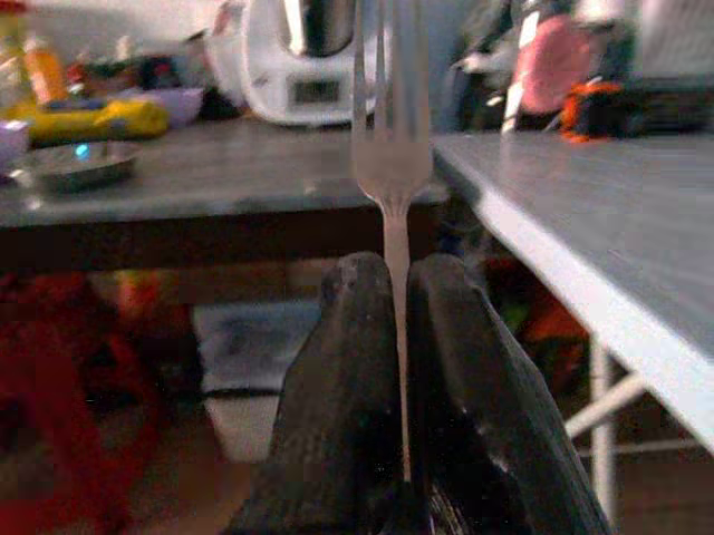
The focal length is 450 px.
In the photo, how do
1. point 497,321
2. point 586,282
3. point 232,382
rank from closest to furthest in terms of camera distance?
point 497,321 → point 586,282 → point 232,382

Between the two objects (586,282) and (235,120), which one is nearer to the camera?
(586,282)

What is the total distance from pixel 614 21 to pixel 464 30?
27.9 centimetres

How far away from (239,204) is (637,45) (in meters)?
0.755

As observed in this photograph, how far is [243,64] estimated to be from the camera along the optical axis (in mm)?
854

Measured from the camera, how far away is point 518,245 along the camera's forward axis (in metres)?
0.436

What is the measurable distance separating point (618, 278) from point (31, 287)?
976 millimetres

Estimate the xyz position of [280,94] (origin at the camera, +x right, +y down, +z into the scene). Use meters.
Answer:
(-0.143, -0.309, 0.835)

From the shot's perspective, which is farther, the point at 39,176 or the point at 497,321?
the point at 39,176

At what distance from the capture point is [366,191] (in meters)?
0.119

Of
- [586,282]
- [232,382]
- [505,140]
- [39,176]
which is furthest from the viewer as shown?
[232,382]

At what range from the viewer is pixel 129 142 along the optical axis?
0.804 meters

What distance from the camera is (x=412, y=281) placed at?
0.302 feet

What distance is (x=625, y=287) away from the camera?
0.295 meters

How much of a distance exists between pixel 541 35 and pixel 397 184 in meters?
0.746

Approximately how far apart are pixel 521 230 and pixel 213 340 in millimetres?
777

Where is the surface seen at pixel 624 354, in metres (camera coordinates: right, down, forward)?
(0.166, 0.059, 0.281)

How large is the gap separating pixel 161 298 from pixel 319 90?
0.620 metres

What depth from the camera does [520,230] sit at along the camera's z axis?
0.429 metres

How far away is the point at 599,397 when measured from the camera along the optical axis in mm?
624

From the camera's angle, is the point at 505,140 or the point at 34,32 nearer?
the point at 505,140

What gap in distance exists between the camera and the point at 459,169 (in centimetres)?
60.9

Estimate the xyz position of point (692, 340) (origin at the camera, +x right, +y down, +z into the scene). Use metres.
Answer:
(0.178, 0.042, 0.240)
